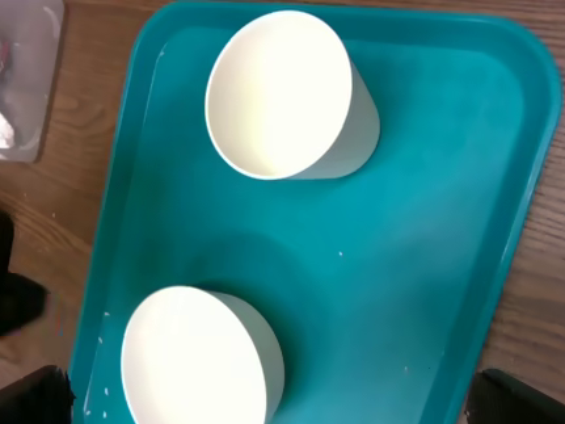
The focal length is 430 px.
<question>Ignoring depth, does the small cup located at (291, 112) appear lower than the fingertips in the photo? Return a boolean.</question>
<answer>false</answer>
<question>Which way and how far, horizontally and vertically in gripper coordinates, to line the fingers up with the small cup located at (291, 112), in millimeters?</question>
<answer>right 9mm, up 41mm</answer>
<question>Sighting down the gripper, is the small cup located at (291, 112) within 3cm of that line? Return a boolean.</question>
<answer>false</answer>
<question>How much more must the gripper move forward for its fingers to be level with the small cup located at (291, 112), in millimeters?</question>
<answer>128mm</answer>
